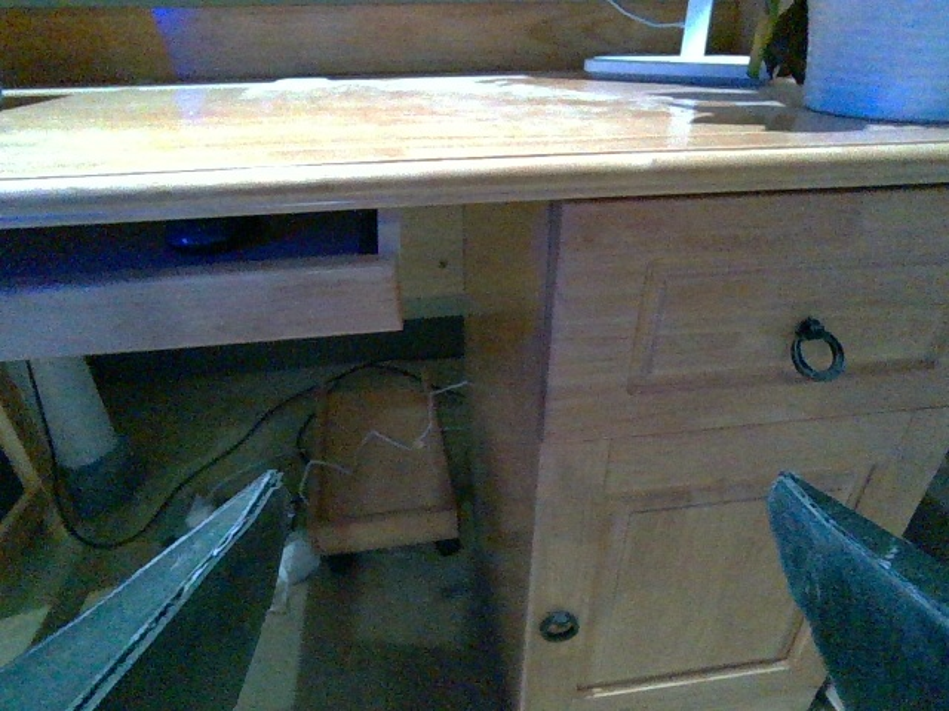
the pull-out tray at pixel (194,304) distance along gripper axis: 241mm.
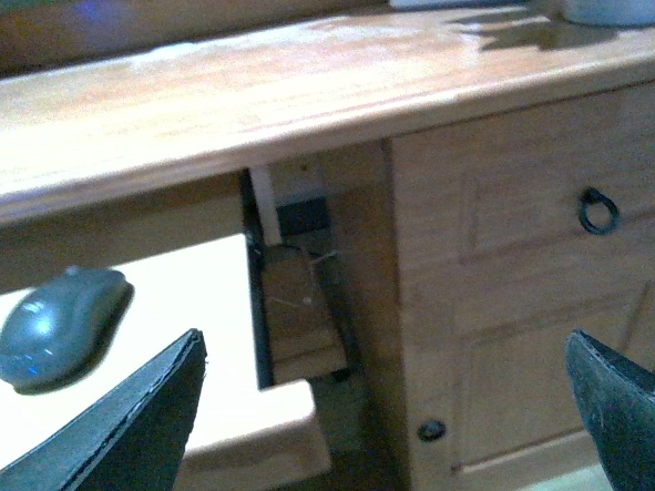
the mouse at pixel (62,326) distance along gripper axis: 110mm.
